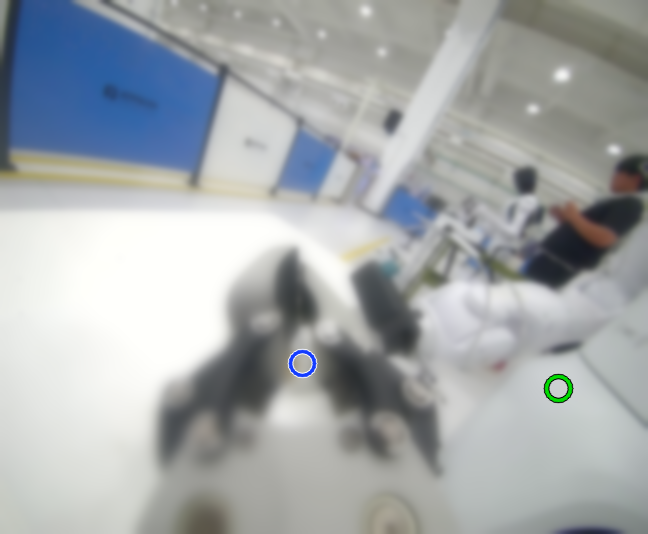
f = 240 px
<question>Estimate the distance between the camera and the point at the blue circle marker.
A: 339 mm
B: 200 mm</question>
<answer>A: 339 mm</answer>
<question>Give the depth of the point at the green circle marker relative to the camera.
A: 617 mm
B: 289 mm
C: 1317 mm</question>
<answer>B: 289 mm</answer>
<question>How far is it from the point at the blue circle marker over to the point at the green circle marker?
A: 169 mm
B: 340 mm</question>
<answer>B: 340 mm</answer>
